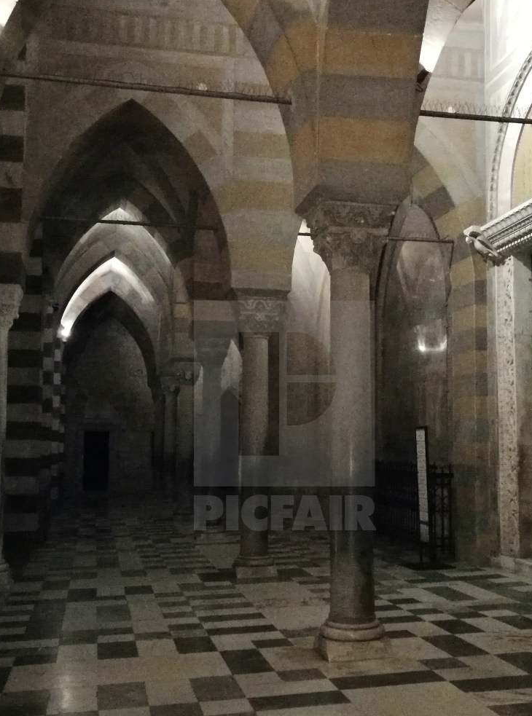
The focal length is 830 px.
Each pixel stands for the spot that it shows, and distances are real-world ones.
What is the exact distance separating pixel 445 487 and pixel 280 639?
4660 millimetres

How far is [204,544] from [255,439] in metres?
2.90

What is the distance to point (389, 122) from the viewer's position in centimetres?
566

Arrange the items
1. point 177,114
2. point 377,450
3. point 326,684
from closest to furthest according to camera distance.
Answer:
1. point 326,684
2. point 177,114
3. point 377,450

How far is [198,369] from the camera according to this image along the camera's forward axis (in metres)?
14.7

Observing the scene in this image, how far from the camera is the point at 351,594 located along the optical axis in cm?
553

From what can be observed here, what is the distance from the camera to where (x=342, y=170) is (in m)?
5.65

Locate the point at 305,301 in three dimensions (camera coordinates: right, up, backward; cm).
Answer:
(80, 113, -1658)

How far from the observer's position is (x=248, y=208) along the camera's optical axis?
32.4 feet

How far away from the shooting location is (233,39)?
1009 centimetres

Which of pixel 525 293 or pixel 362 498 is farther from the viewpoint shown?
pixel 525 293

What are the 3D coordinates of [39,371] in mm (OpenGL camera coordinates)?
(-3365, -200, -12439)

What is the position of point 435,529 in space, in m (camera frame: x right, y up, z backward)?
(2.12, -2.14, -10.28)

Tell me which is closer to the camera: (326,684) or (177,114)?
(326,684)

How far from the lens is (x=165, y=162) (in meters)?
13.1

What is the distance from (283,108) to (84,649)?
13.9 feet

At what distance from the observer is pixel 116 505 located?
1917 cm

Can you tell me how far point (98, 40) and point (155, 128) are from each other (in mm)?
1554

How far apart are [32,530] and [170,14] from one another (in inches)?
277

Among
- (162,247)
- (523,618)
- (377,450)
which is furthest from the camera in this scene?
(162,247)

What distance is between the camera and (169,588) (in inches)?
321

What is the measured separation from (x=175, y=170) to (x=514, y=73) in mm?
5675

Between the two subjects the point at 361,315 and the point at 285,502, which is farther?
the point at 285,502
